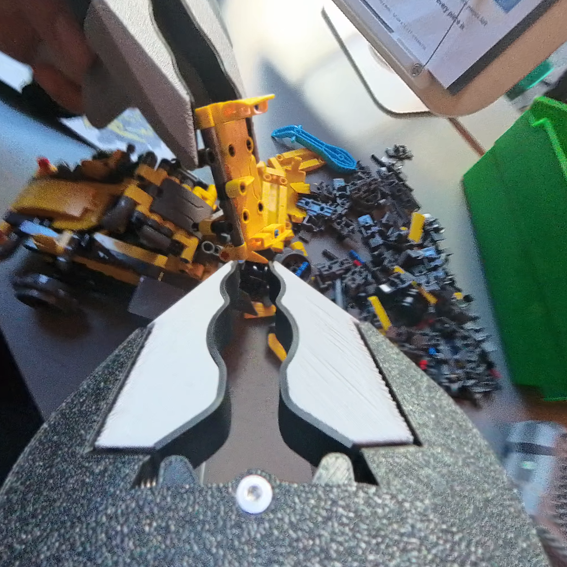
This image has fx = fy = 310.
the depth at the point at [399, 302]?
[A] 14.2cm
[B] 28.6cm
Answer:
B
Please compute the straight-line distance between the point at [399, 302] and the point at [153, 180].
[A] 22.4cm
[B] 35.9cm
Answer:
A
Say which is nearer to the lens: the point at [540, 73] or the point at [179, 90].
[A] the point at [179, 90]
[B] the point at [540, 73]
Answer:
A
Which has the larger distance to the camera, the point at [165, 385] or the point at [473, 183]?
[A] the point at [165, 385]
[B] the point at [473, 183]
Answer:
B
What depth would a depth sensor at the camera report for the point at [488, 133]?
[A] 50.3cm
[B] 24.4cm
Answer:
A
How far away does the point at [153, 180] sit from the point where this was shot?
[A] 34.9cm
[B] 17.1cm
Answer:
B
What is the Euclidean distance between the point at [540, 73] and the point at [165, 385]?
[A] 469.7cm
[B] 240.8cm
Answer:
B
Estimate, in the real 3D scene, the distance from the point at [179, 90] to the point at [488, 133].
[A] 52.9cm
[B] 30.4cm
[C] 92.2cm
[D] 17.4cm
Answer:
A
